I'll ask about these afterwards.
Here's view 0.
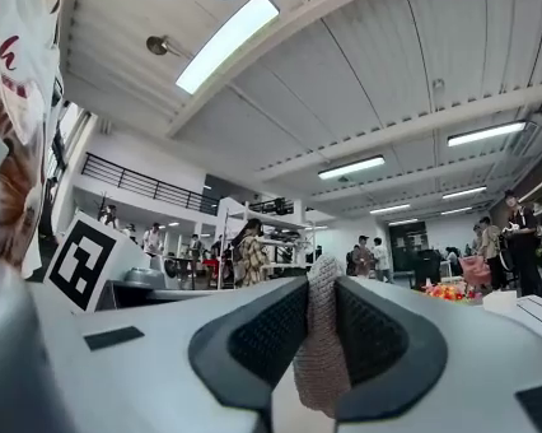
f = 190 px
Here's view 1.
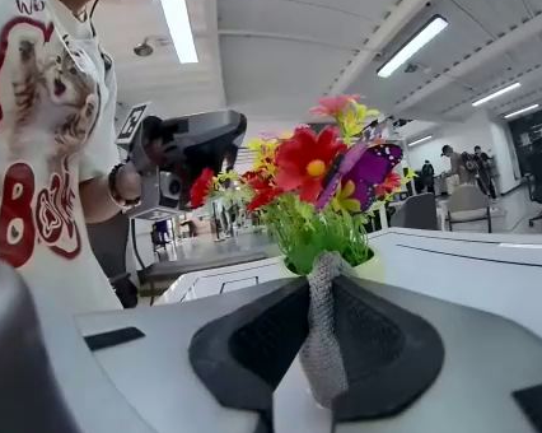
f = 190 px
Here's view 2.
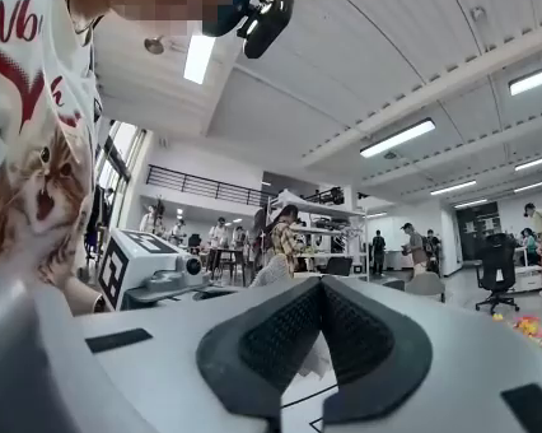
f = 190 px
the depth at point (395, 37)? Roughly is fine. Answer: About 106 cm
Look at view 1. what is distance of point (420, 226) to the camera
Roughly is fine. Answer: About 124 cm
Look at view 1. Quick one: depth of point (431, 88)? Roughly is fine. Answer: About 241 cm
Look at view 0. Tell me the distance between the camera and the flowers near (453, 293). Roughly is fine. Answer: About 45 cm
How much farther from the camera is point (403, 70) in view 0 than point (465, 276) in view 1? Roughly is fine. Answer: 118 cm
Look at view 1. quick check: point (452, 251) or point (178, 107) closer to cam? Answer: Point (452, 251)
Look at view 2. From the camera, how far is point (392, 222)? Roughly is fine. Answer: About 459 cm
